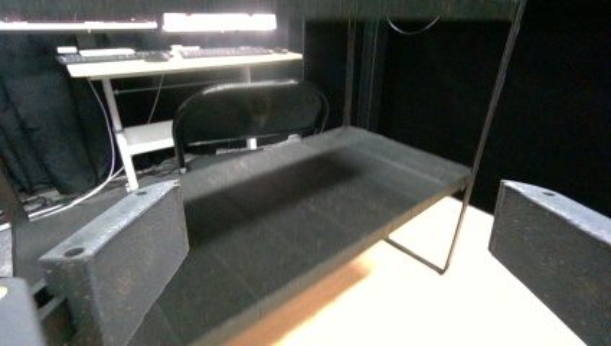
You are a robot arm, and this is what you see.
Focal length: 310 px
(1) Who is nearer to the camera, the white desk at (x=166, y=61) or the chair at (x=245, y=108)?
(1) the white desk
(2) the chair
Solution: (2)
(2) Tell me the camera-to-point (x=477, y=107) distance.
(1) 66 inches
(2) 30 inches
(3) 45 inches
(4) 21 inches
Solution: (3)
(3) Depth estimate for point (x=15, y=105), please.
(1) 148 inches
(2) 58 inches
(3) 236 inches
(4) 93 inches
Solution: (2)
